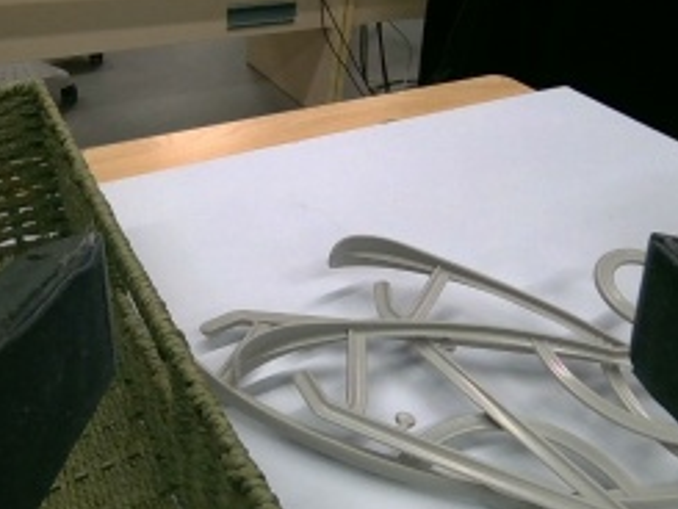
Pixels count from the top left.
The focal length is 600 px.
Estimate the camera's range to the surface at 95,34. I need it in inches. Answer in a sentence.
The camera sees the surface at 95,34 at a depth of 55.6 in.
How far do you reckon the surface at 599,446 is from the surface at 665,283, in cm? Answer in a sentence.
In the real scene, the surface at 599,446 and the surface at 665,283 are separated by 28.2 cm, point to point.
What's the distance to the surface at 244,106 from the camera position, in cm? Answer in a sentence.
The surface at 244,106 lies at roughly 198.8 cm from the camera.
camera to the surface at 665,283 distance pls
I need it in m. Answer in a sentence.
From the viewpoint of this photo, the surface at 665,283 is 0.087 m away.
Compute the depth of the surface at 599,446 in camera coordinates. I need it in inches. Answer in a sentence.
The range from the camera to the surface at 599,446 is 13.1 in.
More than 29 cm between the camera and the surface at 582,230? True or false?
true
